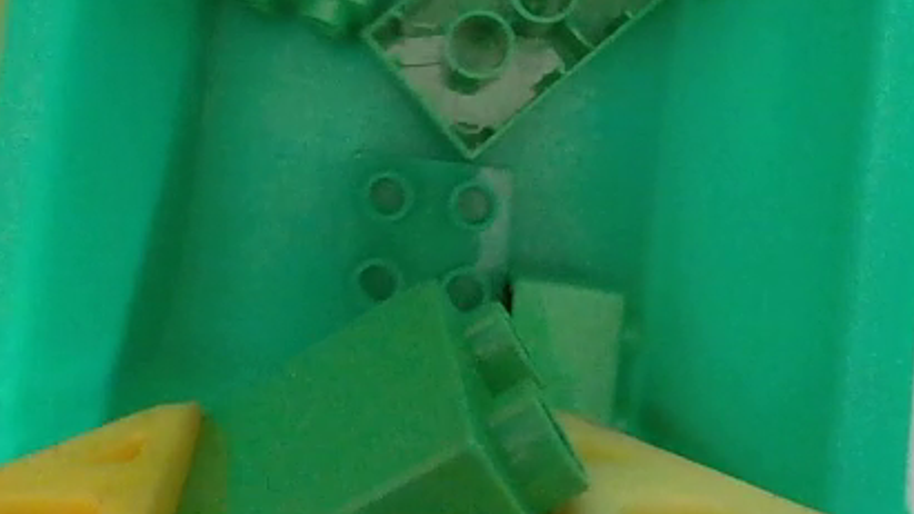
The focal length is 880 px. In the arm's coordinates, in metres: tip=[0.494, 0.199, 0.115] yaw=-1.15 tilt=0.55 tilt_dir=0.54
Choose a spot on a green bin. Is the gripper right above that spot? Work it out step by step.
Green bin: pixel (752, 167)
Going straight down, the gripper lands at: (359, 454)
Error right in the picture ≈ 0.059 m
Error up in the picture ≈ 0.033 m
Picture right, in the arm's axes = (cos(yaw), sin(yaw)) = (cos(-1.15), sin(-1.15)) = (0.408, -0.913)
Picture up, in the arm's axes = (-sin(yaw), cos(yaw)) = (0.913, 0.408)
Move = error right × picture right + error up × picture up = 0.059 × (0.408, -0.913) + 0.033 × (0.913, 0.408) = (0.054, -0.040) m
Target = tip + move = (0.494, 0.199) + (0.054, -0.040) = (0.548, 0.159) m
Length of the move = √(0.054² + (-0.040)²) = 0.067 m
Lined up (within 0.02 m)? 0.067 ≥ 0.02, so no
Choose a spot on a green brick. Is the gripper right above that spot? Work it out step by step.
Green brick: pixel (352, 501)
Going straight down, the gripper lands at: (359, 454)
Error right in the picture ≈ 0.001 m
Error up in the picture ≈ 0.004 m
Picture right, in the arm's axes = (cos(yaw), sin(yaw)) = (cos(-1.15), sin(-1.15)) = (0.408, -0.913)
Picture up, in the arm's axes = (-sin(yaw), cos(yaw)) = (0.913, 0.408)
Move = error right × picture right + error up × picture up = 0.001 × (0.408, -0.913) + 0.004 × (0.913, 0.408) = (0.004, 0.001) m
Target = tip + move = (0.494, 0.199) + (0.004, 0.001) = (0.498, 0.200) m
Length of the move = √(0.004² + 0.001²) = 0.004 m
Lined up (within 0.02 m)? 0.004 < 0.02, so yes
